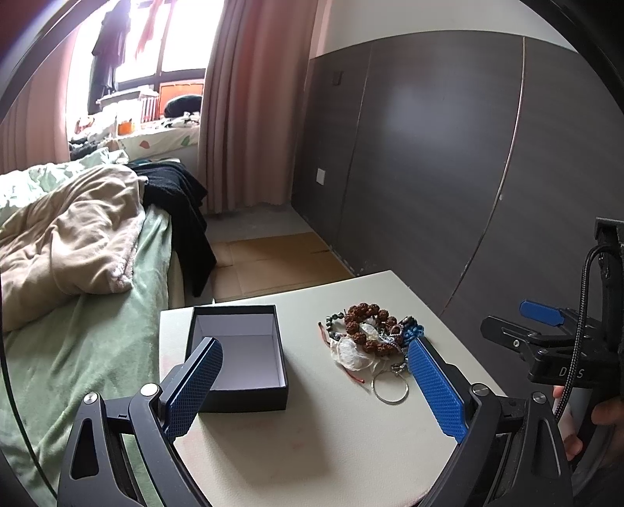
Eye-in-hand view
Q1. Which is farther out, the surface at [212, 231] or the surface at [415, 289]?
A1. the surface at [212, 231]

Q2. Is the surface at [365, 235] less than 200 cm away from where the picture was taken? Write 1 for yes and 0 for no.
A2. 1

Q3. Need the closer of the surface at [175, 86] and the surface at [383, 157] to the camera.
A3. the surface at [383, 157]

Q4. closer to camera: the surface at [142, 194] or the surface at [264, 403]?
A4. the surface at [264, 403]

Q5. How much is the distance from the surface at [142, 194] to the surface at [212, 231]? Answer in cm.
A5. 83.0 cm

